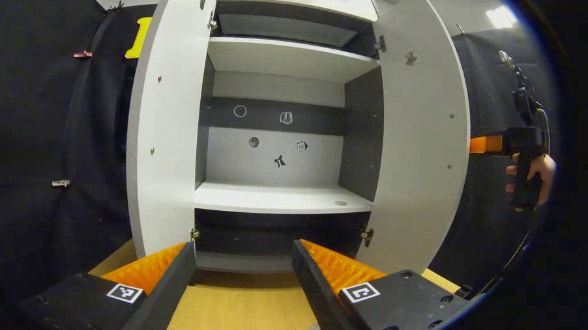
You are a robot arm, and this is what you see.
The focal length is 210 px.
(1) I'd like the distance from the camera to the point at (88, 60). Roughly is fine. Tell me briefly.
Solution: 19 inches, roughly.
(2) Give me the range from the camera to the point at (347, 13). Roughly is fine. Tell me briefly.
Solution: The point at (347, 13) sits about 17 inches away.
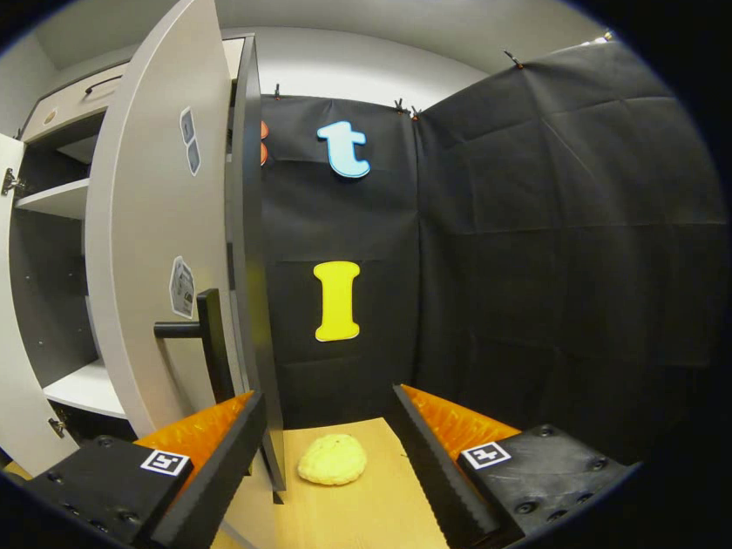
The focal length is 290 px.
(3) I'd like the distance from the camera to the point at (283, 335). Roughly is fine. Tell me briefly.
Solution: 38 inches, roughly.
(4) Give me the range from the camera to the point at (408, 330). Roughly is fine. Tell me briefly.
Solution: The point at (408, 330) sits about 44 inches away.
